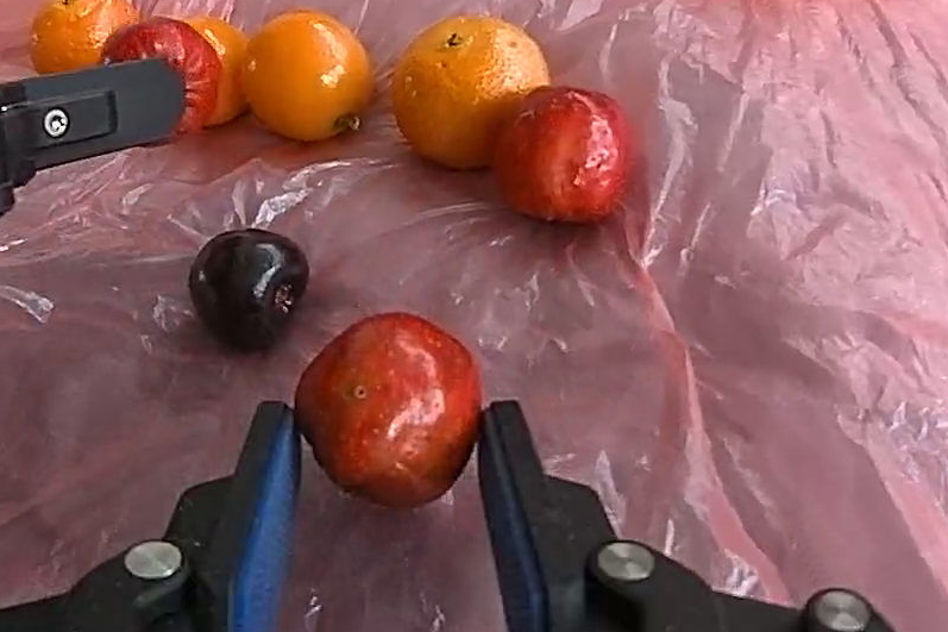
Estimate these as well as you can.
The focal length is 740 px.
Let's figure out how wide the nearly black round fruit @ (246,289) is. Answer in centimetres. 3
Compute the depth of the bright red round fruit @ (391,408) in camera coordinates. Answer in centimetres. 11
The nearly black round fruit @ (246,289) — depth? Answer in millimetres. 164
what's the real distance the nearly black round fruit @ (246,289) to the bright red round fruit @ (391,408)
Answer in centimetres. 6
